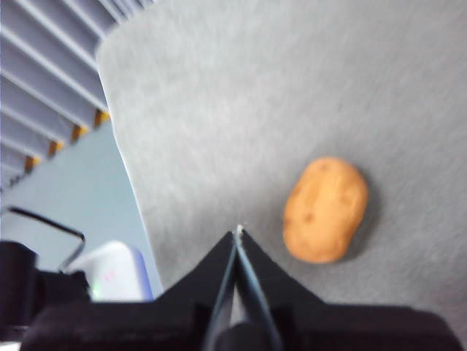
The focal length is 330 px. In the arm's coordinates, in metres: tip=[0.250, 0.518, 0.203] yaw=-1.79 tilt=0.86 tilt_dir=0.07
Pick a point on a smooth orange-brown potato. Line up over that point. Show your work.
Smooth orange-brown potato: at (326, 202)
Going straight down, the gripper lands at: (301, 288)
Error right in the image ~ 0.032 m
Error up in the image ~ 0.055 m
Image right, in the arm's axes = (cos(yaw), sin(yaw)) = (cos(-1.79), sin(-1.79)) = (-0.217, -0.976)
Image up, in the arm's axes = (-sin(yaw), cos(yaw)) = (0.976, -0.217)
Move = error right * image right + error up * image up = 0.032 * (-0.217, -0.976) + 0.055 * (0.976, -0.217) = (0.047, -0.043) m
Goal = tip + move = (0.250, 0.518) + (0.047, -0.043) = (0.297, 0.475) m
Length of the move = sqrt(0.047**2 + (-0.043)**2) = 0.064 m
Lined up already (within 0.02 m)? 0.064 >= 0.02, so no
